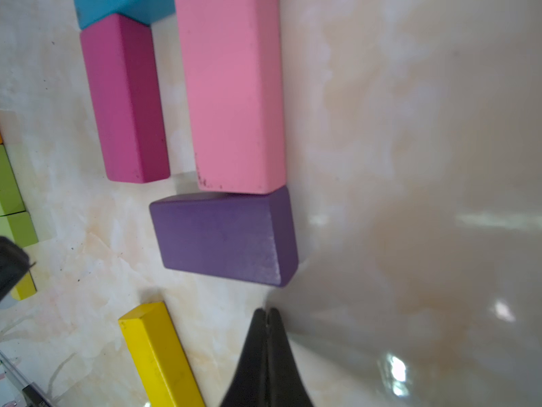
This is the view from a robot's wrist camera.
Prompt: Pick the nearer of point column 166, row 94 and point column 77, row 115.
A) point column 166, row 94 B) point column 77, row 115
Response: A

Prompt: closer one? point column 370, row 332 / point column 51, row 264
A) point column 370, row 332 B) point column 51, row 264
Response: A

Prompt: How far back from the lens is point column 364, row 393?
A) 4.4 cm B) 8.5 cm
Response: B

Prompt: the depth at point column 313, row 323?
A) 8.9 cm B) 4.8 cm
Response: A

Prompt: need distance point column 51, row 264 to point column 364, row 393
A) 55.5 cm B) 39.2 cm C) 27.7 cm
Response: C

